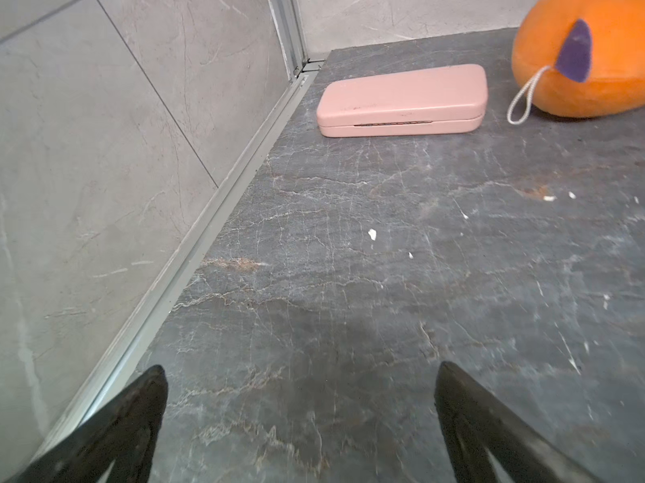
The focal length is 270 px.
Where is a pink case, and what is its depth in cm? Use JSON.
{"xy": [401, 98], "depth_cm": 26.4}
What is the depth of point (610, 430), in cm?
12.6
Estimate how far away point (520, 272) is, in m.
0.176
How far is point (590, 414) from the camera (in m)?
0.131
